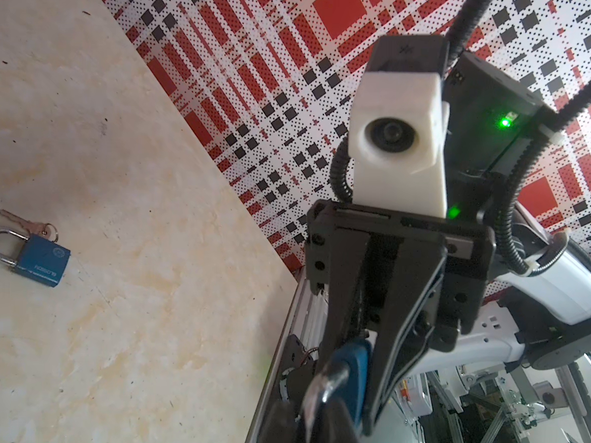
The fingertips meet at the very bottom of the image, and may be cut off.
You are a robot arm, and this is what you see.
How far away along the pointing direction is the dark blue padlock from the gripper fingertips? Tell me briefly. 0.196m ahead.
I'm aiming for the dark blue padlock: left or right from here? Tell me briefly. From what I can see, left.
Give the depth of the key at pixel (36, 228) relative to the camera. Tell me briefly. Depth: 0.324m.
distance left right from fingers to the key at pixel (36, 228)? Answer in a sentence. It's 0.255m to the left.
